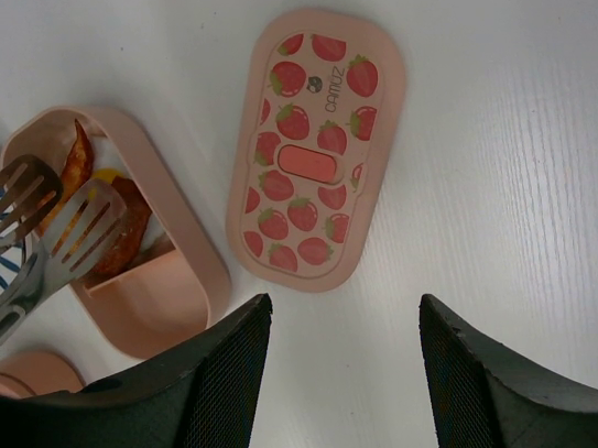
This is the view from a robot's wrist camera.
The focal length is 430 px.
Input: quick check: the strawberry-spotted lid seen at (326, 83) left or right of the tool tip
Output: left
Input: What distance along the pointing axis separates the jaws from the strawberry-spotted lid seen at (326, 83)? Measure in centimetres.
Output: 17.4 cm
